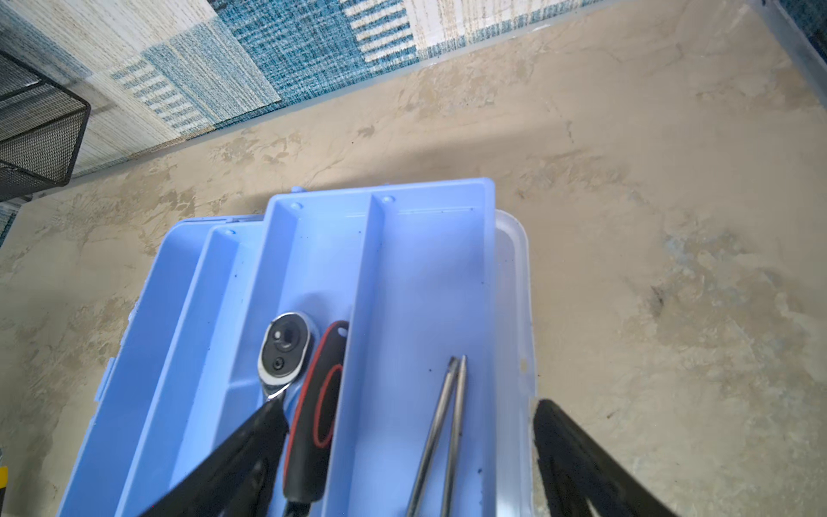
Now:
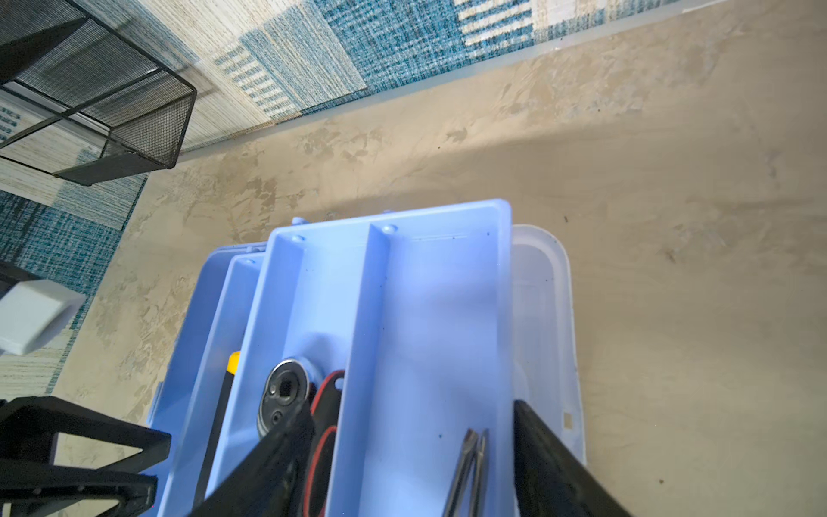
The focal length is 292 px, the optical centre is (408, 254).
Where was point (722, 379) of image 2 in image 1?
[558, 266]
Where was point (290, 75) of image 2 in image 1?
[201, 89]
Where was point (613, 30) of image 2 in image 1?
[471, 49]
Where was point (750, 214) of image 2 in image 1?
[561, 161]
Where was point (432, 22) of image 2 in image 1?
[334, 42]
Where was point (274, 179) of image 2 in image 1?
[191, 189]
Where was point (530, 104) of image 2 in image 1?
[419, 103]
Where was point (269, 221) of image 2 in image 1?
hidden
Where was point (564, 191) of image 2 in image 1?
[450, 163]
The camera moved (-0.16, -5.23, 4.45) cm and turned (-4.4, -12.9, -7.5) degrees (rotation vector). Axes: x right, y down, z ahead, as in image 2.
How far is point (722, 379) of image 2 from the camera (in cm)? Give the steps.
In image 1: (558, 266)
Lens distortion: small
Corrected for the turn = (558, 266) rotated by (4.4, 12.9, 7.5) degrees = (651, 271)
Shift in y = 271 - 379 = -108 px
Pixels from centre = 271 - 254 = 17 px
Depth = (focal length * move down - pixels from centre * move ahead) / shift = (292 * (-5.23) - 17 * 4.45) / (-108) = (-1527.16 - 75.65) / (-108) = -1602.81 / (-108) = 14.8 cm
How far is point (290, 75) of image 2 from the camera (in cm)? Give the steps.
In image 1: (201, 89)
Lens distortion: small, but non-square pixels can throw off triangulation
Depth by eye: about 40.5 cm
